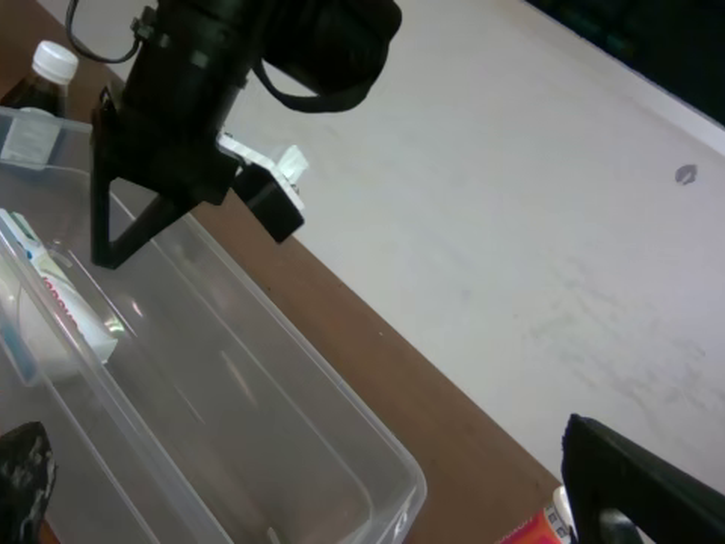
Q: I need the distance between the fingertips and the container at pixel 222,446.
A: 0.239 m
